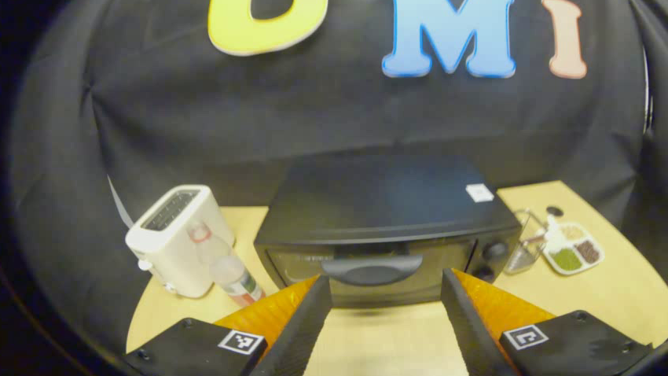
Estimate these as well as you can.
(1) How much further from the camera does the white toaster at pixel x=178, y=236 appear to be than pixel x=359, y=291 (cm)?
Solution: 5.7
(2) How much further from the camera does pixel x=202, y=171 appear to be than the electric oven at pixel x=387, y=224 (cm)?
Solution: 41.6
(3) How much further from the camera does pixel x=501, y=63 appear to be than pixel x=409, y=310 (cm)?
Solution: 13.0
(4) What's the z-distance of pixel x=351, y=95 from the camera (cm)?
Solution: 54.2
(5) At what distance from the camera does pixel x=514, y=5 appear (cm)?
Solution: 33.7
